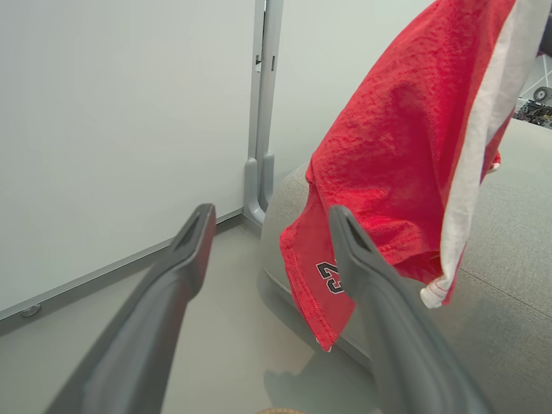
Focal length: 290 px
What distance is pixel column 362, row 108 from the camera at (inches)? Digits only.
Answer: 8.7
Is the gap between the camera and pixel column 212, row 316 smaller than 60 inches? Answer yes or no.
Answer: yes
Estimate the real-world distance between pixel column 362, row 108 and pixel column 14, row 192. Give it in inches. Digits only.
Answer: 21.7
i need the depth for pixel column 157, row 299
Give it in inches. Digits only.
Answer: 2.7
Is it more than 1.9 inches from the camera to pixel column 359, row 272? Answer yes or no.
Answer: yes
depth from camera for pixel column 14, row 192
Give it in inches. Digits only.
Answer: 17.3
how far away is pixel column 14, row 80 from the camera in this shot
Give it in inches. Digits only.
Answer: 14.8
Depth to pixel column 298, row 76, please. Give it in inches. Digits only.
Answer: 31.4
